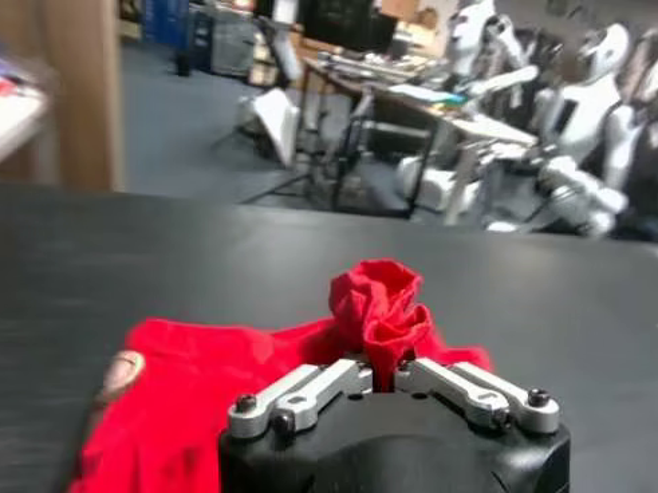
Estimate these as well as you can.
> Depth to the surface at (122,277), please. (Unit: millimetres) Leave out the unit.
426
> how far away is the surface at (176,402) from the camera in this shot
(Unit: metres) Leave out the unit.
0.299
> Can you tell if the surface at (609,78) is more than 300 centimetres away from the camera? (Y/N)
N
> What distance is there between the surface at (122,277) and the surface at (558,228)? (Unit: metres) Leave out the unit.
2.230
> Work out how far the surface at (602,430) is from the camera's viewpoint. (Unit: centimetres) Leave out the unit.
36.5
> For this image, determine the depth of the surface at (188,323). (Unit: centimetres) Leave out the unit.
38.8
